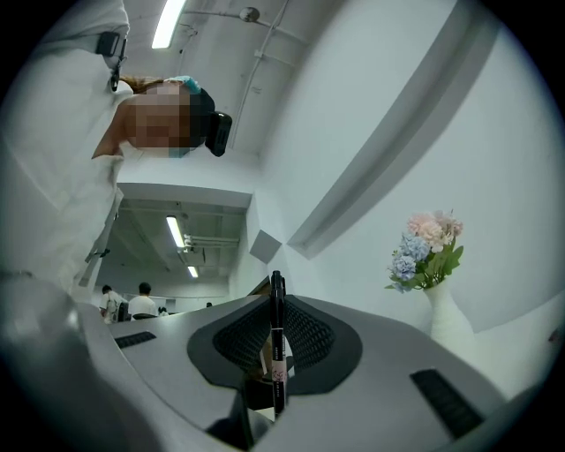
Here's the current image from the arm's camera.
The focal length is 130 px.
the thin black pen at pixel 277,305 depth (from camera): 10.3 centimetres
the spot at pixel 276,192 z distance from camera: 117.1 centimetres
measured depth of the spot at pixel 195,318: 6.0 centimetres
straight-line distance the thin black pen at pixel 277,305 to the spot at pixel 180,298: 642.4 centimetres
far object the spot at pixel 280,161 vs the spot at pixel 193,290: the spot at pixel 193,290
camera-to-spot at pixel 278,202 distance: 111.6 centimetres
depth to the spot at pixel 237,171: 145.5 centimetres
